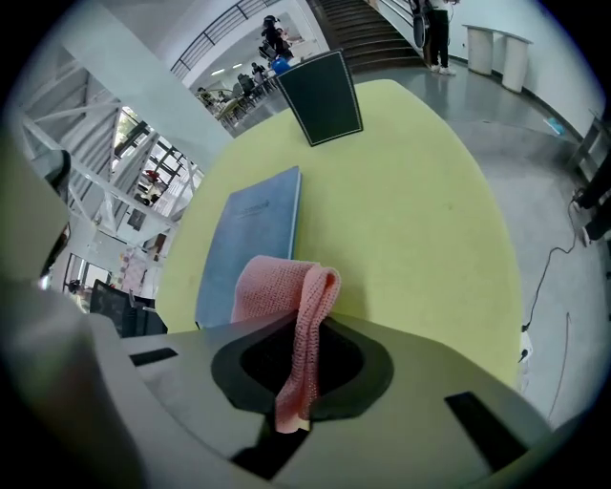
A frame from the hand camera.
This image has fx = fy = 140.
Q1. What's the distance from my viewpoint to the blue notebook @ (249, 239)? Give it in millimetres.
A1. 174

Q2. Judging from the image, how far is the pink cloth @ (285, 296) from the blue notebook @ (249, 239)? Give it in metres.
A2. 0.094

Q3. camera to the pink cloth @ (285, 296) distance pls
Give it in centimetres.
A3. 11.4

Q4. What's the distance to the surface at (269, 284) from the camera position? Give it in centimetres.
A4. 11.8

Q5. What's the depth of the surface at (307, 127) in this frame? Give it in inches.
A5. 7.0

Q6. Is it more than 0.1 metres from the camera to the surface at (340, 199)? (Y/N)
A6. Y

